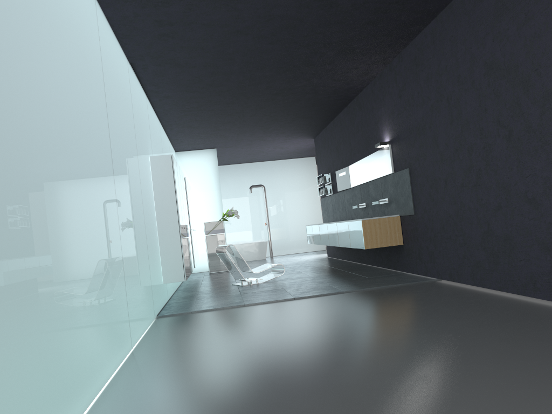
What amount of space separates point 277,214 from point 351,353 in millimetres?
14975

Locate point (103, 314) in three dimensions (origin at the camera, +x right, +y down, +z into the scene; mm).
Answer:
(-1454, 820, 4035)

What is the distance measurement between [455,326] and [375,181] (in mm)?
5711

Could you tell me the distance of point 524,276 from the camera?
539 centimetres

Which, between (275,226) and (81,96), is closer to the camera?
(81,96)

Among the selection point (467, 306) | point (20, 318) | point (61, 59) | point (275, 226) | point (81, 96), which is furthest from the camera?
point (275, 226)

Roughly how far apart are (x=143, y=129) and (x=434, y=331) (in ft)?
18.6

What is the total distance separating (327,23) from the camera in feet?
21.4

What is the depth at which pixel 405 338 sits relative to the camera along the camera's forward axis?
4.28 metres

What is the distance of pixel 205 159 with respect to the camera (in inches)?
584

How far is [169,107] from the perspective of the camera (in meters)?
9.72

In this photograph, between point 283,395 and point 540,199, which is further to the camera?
point 540,199

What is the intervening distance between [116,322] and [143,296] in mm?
1675

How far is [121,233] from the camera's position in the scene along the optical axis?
203 inches

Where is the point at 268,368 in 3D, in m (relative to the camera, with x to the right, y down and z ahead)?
(-0.06, 1.21, 3.82)

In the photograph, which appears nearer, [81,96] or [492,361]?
[492,361]

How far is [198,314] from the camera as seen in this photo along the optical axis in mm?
6888

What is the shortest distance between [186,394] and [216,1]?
435cm

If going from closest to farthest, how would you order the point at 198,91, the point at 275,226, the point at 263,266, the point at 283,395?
the point at 283,395
the point at 198,91
the point at 263,266
the point at 275,226

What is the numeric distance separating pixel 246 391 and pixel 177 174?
6.09 metres

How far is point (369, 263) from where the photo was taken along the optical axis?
11.0 m

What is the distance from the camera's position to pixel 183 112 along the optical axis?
404 inches

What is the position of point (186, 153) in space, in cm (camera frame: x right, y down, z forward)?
(-276, -198, 1476)
